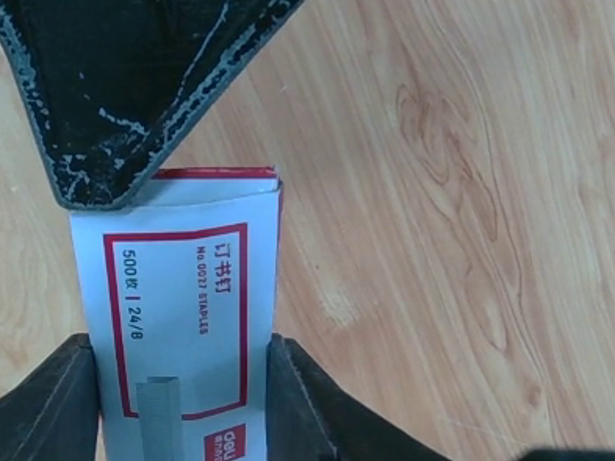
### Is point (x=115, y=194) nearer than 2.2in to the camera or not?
Nope

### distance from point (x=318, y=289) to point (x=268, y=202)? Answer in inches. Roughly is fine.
~6in

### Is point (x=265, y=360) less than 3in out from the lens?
Nope

